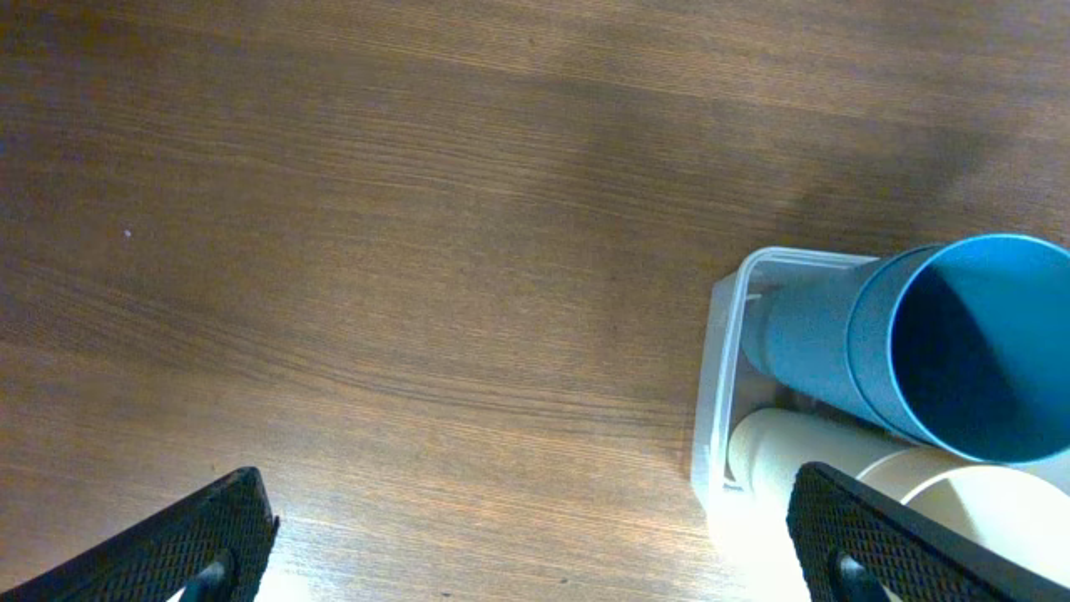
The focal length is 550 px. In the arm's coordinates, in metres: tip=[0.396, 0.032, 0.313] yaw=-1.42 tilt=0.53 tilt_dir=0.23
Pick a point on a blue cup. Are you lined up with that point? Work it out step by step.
Blue cup: pixel (920, 340)
Going straight down, the gripper lands at: (553, 378)
Error right in the image ≈ 0.204 m
Error up in the image ≈ 0.031 m
Image right, in the arm's axes = (cos(yaw), sin(yaw)) = (cos(-1.42), sin(-1.42)) = (0.150, -0.989)
Image up, in the arm's axes = (-sin(yaw), cos(yaw)) = (0.989, 0.150)
Move = error right * image right + error up * image up = 0.204 * (0.150, -0.989) + 0.031 * (0.989, 0.150) = (0.061, -0.197) m
New position = tip + move = (0.396, 0.032) + (0.061, -0.197) = (0.457, -0.165) m
Length of the move = sqrt(0.061^2 + (-0.197)^2) = 0.206 m
Lined up (within 0.02 m)? 0.206 >= 0.02, so no
